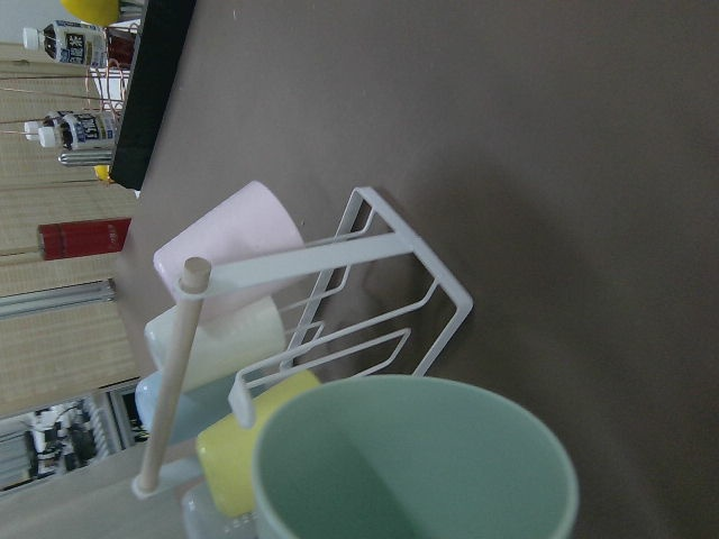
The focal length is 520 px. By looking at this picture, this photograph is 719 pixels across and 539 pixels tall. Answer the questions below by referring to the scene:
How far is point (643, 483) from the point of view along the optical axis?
27.8cm

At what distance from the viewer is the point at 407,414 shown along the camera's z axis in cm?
17.1

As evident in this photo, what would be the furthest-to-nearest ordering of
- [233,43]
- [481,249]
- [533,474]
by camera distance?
[233,43] → [481,249] → [533,474]

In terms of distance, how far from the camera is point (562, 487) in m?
0.14

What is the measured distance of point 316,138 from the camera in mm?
452

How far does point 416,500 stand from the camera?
173 millimetres

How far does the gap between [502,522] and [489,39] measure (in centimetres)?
26.3

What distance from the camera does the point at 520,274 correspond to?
1.040 feet

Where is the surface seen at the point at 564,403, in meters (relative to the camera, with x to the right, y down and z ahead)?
(0.120, 0.077, 0.307)

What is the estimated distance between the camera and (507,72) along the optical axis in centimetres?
30.2

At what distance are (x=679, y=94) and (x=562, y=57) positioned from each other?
0.06m

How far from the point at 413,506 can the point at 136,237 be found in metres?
0.81

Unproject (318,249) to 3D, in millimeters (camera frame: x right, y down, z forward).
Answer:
(-26, -14, 325)

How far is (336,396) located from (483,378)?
0.21 metres

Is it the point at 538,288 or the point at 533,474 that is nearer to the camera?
the point at 533,474

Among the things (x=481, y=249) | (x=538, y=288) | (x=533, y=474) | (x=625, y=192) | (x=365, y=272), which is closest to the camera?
(x=533, y=474)

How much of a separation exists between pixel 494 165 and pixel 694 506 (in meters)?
0.21

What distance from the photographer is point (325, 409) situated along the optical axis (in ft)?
0.54

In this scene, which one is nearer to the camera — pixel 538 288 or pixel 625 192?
pixel 625 192

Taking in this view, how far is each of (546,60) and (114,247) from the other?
840mm

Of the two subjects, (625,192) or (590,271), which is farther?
(590,271)

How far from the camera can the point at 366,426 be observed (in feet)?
0.56

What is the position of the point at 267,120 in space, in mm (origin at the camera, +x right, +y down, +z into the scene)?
(-89, -147, 505)
